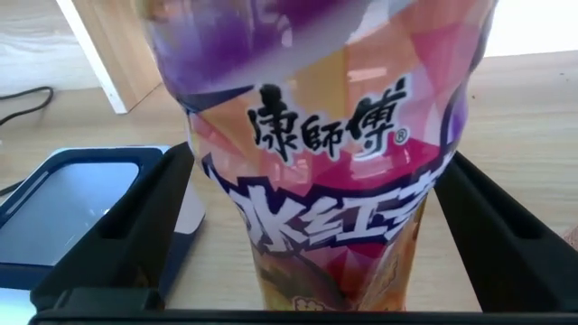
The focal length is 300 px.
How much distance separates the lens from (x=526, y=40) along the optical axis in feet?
0.968

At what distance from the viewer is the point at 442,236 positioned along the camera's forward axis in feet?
0.514

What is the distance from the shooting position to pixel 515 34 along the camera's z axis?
0.293 m

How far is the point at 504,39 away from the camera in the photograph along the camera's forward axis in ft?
0.973

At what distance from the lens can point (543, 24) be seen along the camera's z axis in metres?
0.284

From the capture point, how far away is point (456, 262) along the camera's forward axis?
0.146 metres
